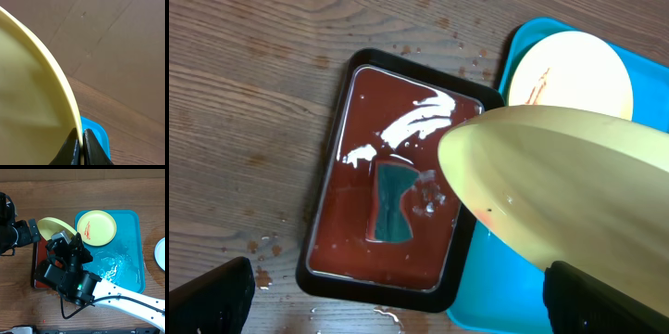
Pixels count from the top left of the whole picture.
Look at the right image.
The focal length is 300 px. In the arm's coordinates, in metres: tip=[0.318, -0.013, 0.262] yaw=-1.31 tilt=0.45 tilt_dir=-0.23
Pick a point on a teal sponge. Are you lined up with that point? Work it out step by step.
Teal sponge: at (392, 200)
Where the gripper would land: (349, 182)
Offset right in the image ≈ 0.048 m
Offset up in the image ≈ -0.018 m
Image right, in the arm's axes = (cos(yaw), sin(yaw)) = (cos(-1.31), sin(-1.31)) = (0.258, -0.966)
Image up, in the arm's axes = (-sin(yaw), cos(yaw)) = (0.966, 0.258)
Move = offset right * image right + offset up * image up = 0.048 * (0.258, -0.966) + (-0.018) * (0.966, 0.258) = (-0.005, -0.051) m
Goal = tip + move = (0.318, -0.013) + (-0.005, -0.051) = (0.313, -0.064) m
Length of the move = sqrt((-0.005)^2 + (-0.051)^2) = 0.051 m
Lined up (within 0.02 m)? 0.051 >= 0.02, so no
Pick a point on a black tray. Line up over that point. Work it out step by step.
Black tray: at (381, 289)
Where the gripper would land: (349, 182)
Offset right in the image ≈ 0.039 m
Offset up in the image ≈ -0.133 m
Image right, in the arm's axes = (cos(yaw), sin(yaw)) = (cos(-1.31), sin(-1.31)) = (0.258, -0.966)
Image up, in the arm's axes = (-sin(yaw), cos(yaw)) = (0.966, 0.258)
Move = offset right * image right + offset up * image up = 0.039 * (0.258, -0.966) + (-0.133) * (0.966, 0.258) = (-0.118, -0.072) m
Goal = tip + move = (0.318, -0.013) + (-0.118, -0.072) = (0.200, -0.085) m
Length of the move = sqrt((-0.118)^2 + (-0.072)^2) = 0.138 m
Lined up already (within 0.02 m)? 0.138 >= 0.02, so no
